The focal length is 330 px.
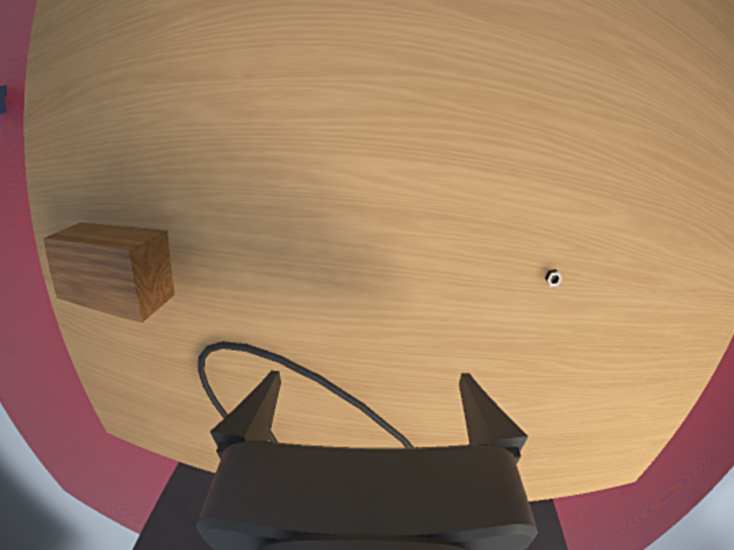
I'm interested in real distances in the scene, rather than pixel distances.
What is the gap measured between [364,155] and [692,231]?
25.7 cm

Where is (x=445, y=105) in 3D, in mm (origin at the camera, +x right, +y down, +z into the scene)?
(42, -92, 160)

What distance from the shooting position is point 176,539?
14.27 inches

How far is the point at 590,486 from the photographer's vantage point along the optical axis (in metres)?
0.292

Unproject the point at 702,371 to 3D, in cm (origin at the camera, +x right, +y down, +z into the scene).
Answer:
(36.6, 10.3, 21.8)

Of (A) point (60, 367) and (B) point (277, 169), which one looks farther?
(A) point (60, 367)

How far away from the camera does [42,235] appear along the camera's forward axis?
20.7 cm

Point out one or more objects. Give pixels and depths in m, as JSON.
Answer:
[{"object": "block", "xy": [112, 268], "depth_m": 0.165}, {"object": "nut", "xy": [556, 280], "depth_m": 0.191}]

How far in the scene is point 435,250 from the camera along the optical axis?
7.58 inches

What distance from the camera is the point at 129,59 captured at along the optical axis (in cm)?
15.1

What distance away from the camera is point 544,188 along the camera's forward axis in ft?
0.566

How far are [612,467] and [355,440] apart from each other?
0.322 metres

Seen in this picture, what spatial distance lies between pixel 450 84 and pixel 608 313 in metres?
0.192

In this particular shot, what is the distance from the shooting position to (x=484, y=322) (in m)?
0.209

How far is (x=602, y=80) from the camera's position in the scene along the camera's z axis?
0.142 meters

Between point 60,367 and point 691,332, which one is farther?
point 60,367

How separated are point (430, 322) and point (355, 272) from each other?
0.193ft
